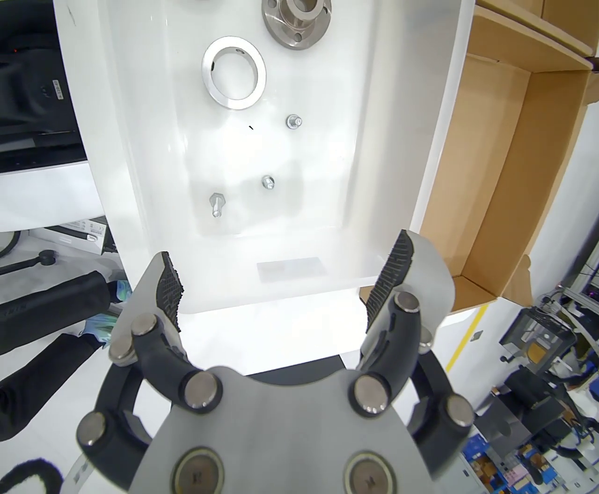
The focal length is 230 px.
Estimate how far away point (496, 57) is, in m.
0.214
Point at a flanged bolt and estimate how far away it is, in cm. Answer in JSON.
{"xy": [217, 199], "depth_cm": 22.0}
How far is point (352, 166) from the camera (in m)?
0.244
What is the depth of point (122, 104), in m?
0.108
